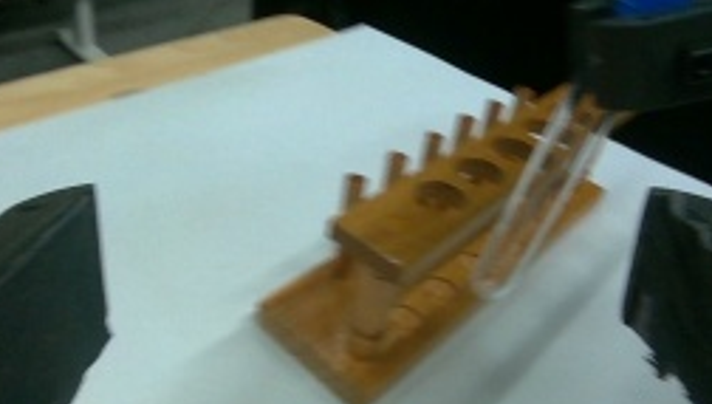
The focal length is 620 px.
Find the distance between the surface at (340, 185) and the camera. 39.3 cm
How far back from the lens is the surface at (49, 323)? 7.5 cm
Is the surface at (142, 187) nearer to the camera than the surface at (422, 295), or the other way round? the surface at (422, 295)
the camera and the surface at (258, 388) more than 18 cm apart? yes
